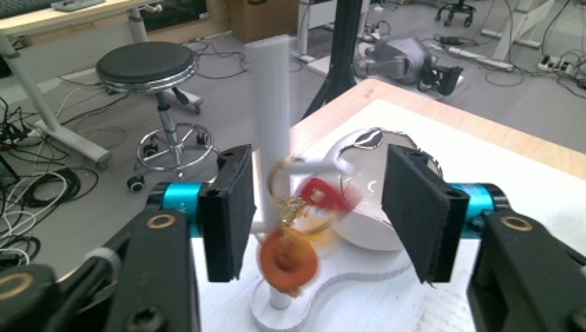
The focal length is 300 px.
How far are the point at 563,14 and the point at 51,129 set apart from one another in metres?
3.72

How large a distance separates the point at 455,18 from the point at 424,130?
3.26 meters

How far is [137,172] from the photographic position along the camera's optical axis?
1.22 metres

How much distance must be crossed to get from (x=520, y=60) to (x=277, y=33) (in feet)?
6.49

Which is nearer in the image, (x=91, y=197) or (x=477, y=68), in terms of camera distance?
(x=91, y=197)

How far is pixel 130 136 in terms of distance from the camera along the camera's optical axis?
1.46m

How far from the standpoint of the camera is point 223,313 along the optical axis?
0.933 ft

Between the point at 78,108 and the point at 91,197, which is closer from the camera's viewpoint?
the point at 91,197

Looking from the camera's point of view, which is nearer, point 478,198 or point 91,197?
point 478,198

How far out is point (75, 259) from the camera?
0.97 m

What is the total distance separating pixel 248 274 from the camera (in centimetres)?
31.3

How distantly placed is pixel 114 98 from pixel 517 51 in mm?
3126

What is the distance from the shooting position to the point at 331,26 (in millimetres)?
2589

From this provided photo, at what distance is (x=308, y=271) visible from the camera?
0.18m

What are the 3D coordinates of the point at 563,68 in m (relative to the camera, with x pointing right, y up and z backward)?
(2.006, 0.713, -2.196)

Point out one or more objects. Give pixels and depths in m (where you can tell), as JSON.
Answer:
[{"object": "red tag", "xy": [325, 194]}, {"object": "orange tag", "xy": [288, 259], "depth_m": 0.181}, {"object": "key ring", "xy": [304, 201]}]

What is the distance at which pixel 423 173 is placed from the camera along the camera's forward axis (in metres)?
0.09

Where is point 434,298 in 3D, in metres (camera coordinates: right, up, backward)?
(0.149, -0.139, -0.310)
